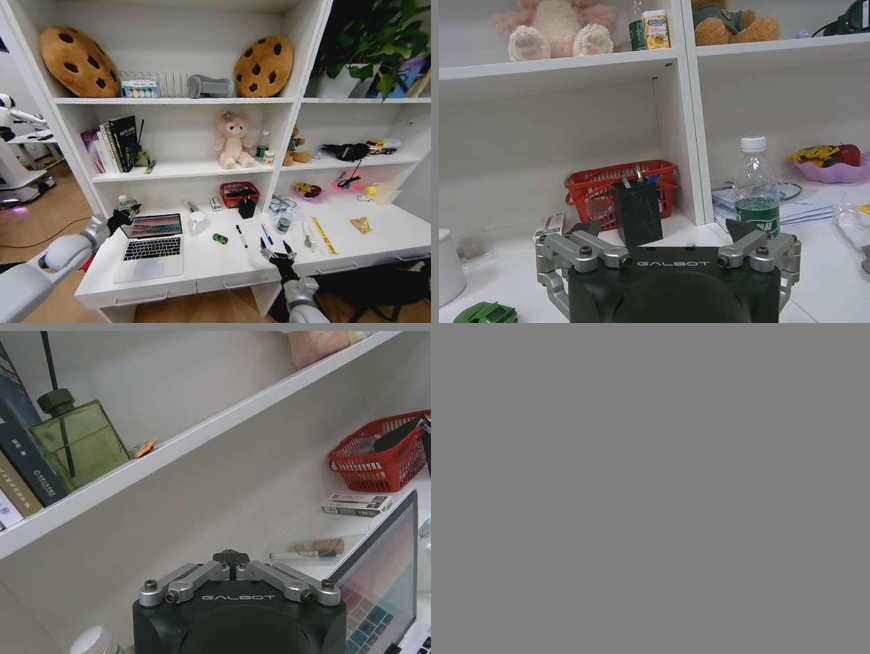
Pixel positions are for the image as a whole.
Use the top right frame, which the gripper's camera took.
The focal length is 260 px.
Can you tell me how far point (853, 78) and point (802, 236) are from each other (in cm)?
68.4

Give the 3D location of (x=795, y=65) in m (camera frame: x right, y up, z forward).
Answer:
(0.412, 0.280, 0.742)

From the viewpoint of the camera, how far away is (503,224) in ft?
2.253

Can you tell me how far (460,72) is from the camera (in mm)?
417

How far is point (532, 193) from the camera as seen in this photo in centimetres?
69.1

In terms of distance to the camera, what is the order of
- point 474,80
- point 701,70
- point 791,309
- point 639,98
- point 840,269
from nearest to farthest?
point 791,309 → point 840,269 → point 474,80 → point 701,70 → point 639,98

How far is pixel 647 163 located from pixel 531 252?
355mm

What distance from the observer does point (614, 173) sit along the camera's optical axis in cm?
71.3

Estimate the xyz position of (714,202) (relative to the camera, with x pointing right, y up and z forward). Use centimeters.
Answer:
(13.8, -8.4, 57.6)

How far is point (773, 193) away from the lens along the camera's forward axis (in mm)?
355

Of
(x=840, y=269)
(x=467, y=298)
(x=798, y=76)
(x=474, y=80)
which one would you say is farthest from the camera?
(x=798, y=76)

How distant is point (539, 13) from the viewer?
53.3cm

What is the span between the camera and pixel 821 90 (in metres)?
0.814

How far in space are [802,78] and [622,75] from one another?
0.570 metres

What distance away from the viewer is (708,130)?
76.3 cm

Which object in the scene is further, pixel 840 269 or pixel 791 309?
pixel 840 269

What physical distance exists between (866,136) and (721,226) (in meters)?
0.720

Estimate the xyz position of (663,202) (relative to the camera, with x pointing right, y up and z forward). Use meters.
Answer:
(0.027, -0.085, 0.590)

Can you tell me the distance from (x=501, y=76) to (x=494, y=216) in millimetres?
399

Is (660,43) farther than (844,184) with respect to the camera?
No

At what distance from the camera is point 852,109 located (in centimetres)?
84.5

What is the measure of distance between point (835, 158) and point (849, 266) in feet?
1.479
